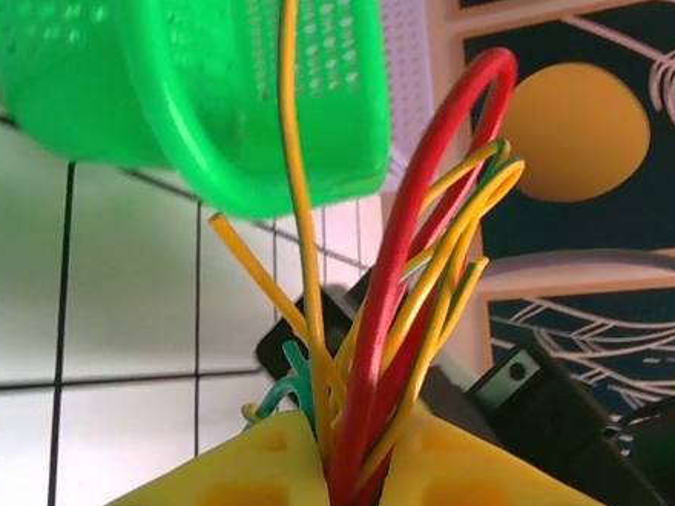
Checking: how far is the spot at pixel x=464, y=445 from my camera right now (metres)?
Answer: 0.081 m
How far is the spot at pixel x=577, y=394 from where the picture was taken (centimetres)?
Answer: 18.1 cm
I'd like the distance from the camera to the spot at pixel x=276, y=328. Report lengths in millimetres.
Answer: 232 mm
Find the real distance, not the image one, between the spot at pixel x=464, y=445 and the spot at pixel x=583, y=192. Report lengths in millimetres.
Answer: 696 mm
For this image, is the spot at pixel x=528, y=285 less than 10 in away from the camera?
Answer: nope
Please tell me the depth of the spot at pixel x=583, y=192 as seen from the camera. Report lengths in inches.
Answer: 28.1 in
